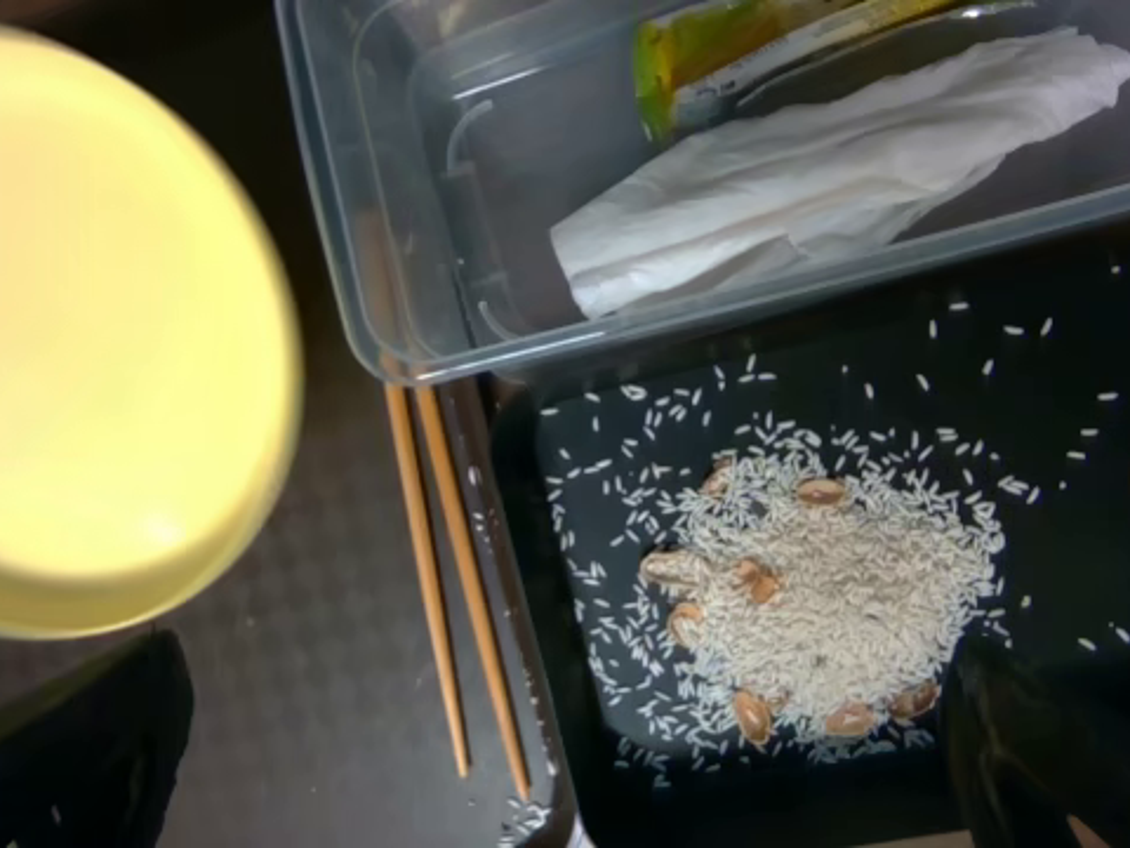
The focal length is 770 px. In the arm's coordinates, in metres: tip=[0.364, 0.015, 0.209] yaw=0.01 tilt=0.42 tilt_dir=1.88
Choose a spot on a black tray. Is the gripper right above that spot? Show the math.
Black tray: at (1114, 557)
Spot straight below the gripper: (627, 493)
Offset right in the image: about 0.182 m
Offset up in the image: about -0.020 m
Image right, in the arm's axes = (cos(yaw), sin(yaw)) = (cos(0.01), sin(0.01)) = (1.000, 0.010)
Image up, in the arm's axes = (-sin(yaw), cos(yaw)) = (-0.010, 1.000)
Move = offset right * image right + offset up * image up = 0.182 * (1.000, 0.010) + (-0.020) * (-0.010, 1.000) = (0.182, -0.018) m
Target = tip + move = (0.364, 0.015) + (0.182, -0.018) = (0.546, -0.003) m
Length of the move = sqrt(0.182^2 + (-0.018)^2) = 0.183 m
Lined up (within 0.02 m)? 0.183 >= 0.02, so no
